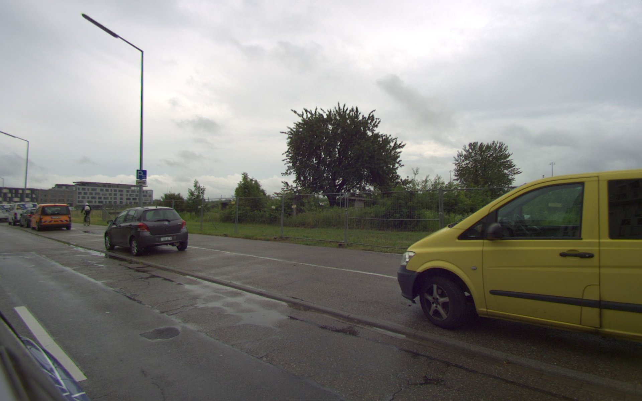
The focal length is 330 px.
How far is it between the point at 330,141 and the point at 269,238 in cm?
1836

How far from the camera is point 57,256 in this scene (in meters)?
10.8

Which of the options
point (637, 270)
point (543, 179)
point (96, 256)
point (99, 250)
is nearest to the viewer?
point (637, 270)

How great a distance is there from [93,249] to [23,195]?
31241 millimetres

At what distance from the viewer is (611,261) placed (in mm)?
3114

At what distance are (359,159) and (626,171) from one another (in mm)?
26978

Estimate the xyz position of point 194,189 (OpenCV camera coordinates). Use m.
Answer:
(-15.33, -1.17, 42.07)

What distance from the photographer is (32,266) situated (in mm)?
8619

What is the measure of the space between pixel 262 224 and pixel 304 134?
9.96 metres

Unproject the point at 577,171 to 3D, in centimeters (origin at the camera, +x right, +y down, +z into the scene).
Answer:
(279, -28, 356)

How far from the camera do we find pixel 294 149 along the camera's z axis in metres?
31.7

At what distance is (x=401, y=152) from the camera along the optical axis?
109 ft

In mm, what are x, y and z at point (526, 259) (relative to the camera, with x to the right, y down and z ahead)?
(2228, 624, 3531)

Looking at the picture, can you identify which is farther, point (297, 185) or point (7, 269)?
point (297, 185)

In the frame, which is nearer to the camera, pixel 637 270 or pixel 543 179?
pixel 637 270

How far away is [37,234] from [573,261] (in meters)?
26.0

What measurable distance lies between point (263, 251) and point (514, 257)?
864cm

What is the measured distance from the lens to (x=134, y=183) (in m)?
14.9

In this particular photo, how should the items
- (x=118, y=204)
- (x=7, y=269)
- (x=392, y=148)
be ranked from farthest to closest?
(x=392, y=148), (x=118, y=204), (x=7, y=269)

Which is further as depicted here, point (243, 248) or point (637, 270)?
point (243, 248)

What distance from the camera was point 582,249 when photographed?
326cm

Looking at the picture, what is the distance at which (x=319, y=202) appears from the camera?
2977 centimetres

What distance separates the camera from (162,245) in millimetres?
10567
